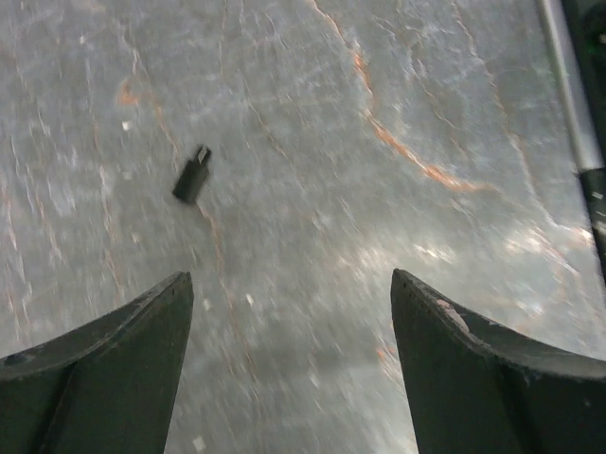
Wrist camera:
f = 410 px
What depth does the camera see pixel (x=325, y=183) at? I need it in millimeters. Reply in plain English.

Pixel (x=325, y=183) lies at roughly 241 mm from the camera.

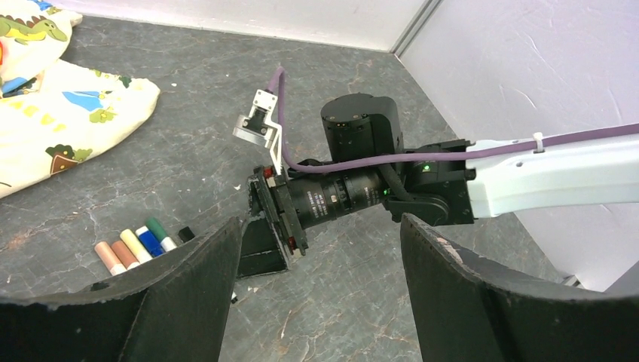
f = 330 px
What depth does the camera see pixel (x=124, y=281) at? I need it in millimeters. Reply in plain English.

Pixel (x=124, y=281) lies at roughly 79 mm from the camera.

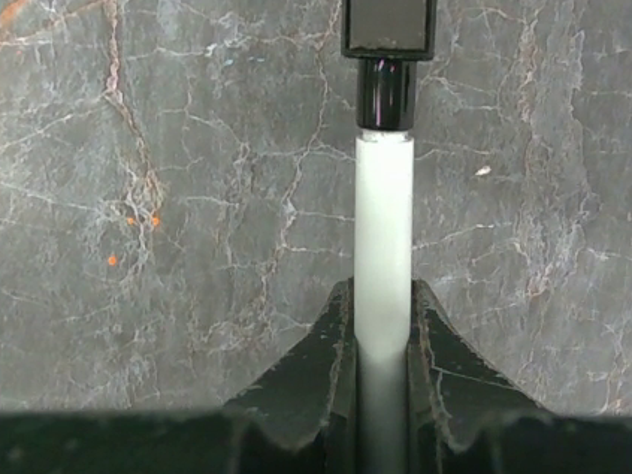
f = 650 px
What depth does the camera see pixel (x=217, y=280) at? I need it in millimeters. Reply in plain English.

Pixel (x=217, y=280) lies at roughly 193 mm from the camera.

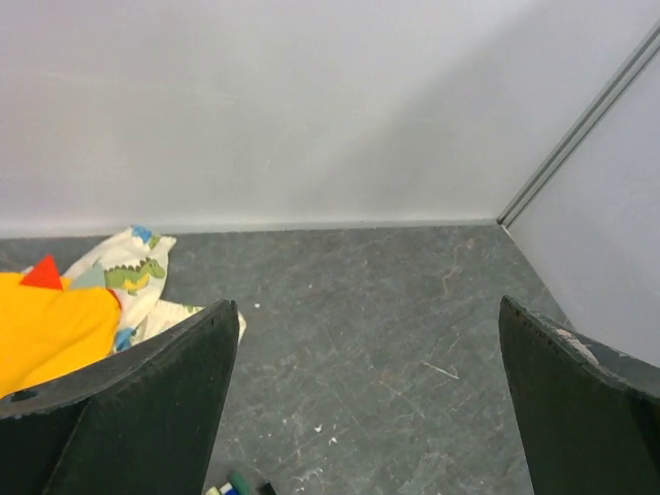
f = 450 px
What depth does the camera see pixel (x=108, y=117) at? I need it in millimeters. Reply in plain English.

Pixel (x=108, y=117) lies at roughly 578 mm from the camera.

